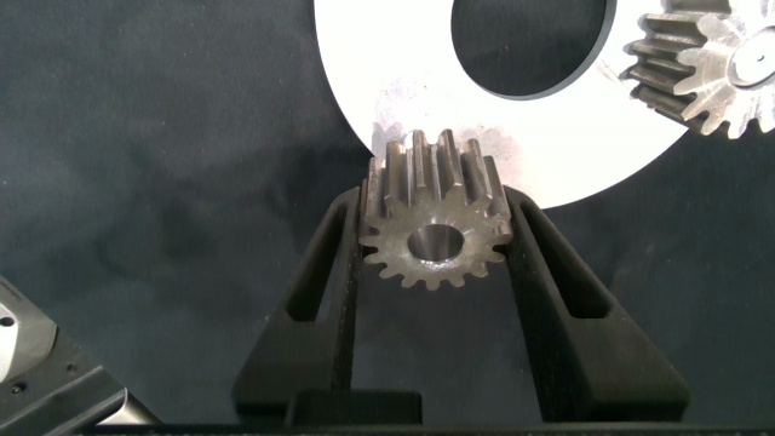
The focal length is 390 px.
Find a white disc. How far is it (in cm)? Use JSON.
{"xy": [572, 137], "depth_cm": 14.1}
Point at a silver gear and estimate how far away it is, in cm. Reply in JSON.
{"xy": [437, 216], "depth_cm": 9.8}
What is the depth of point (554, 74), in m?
0.13
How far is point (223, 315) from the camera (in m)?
0.20
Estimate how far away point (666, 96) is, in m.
0.12
